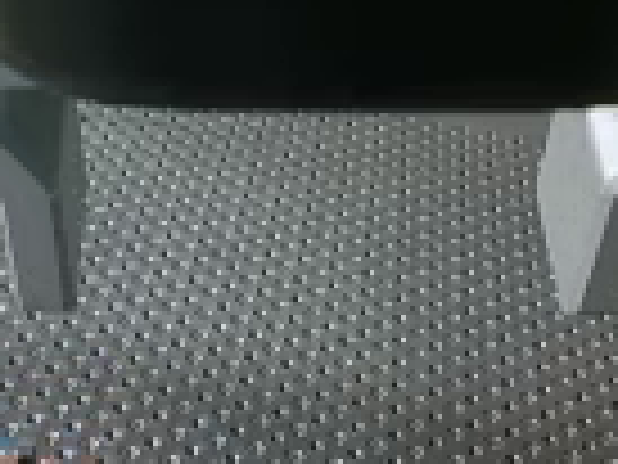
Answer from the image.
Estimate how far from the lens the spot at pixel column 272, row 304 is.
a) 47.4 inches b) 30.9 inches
b) 30.9 inches
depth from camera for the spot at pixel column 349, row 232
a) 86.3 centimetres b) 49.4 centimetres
a) 86.3 centimetres
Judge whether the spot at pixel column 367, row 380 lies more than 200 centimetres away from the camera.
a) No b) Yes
a) No
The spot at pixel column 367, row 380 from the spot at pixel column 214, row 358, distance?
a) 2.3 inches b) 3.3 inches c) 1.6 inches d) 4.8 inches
b) 3.3 inches
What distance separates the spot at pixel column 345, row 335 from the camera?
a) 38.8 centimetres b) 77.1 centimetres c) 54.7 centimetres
b) 77.1 centimetres
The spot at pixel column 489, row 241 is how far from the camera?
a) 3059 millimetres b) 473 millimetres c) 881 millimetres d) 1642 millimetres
c) 881 millimetres
